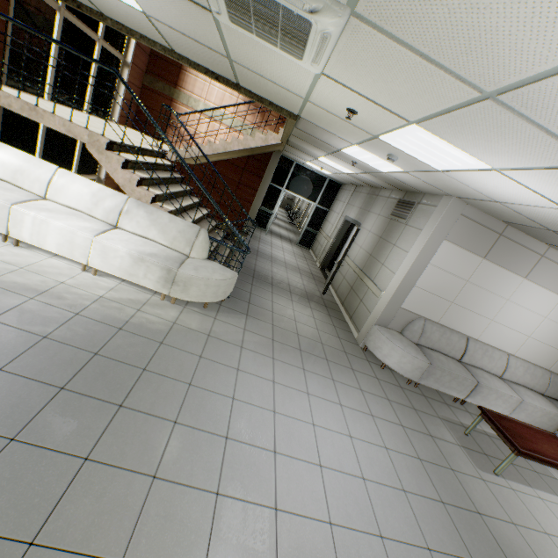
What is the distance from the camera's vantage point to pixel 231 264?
6.51m

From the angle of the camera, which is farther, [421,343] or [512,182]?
[421,343]

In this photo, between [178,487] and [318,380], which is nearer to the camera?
[178,487]

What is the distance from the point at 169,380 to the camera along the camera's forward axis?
2976 millimetres

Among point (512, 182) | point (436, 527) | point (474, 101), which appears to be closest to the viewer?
point (474, 101)

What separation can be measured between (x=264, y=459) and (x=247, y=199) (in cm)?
929

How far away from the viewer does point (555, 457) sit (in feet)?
13.0

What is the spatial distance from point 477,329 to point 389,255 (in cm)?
234

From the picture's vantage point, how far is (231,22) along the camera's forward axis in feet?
7.34

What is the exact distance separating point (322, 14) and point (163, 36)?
3149 millimetres

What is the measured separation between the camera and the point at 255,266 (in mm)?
7674

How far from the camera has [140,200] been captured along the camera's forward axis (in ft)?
15.7

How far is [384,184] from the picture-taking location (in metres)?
7.04

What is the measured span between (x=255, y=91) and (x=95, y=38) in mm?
5733

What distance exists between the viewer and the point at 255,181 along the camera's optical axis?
10.4m

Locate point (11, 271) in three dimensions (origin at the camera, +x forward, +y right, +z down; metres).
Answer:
(3.45, -3.29, -0.10)

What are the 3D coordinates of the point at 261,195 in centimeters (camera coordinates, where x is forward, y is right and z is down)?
(1052, -66, -313)

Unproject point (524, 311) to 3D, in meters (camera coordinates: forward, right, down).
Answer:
(5.73, 4.98, 0.66)

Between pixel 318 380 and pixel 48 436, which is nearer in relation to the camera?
pixel 48 436

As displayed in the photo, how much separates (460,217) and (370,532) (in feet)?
15.9

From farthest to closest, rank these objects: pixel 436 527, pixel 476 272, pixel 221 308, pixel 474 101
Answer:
pixel 476 272, pixel 221 308, pixel 436 527, pixel 474 101

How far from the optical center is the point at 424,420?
14.4ft

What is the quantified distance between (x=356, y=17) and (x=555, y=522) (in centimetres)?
586
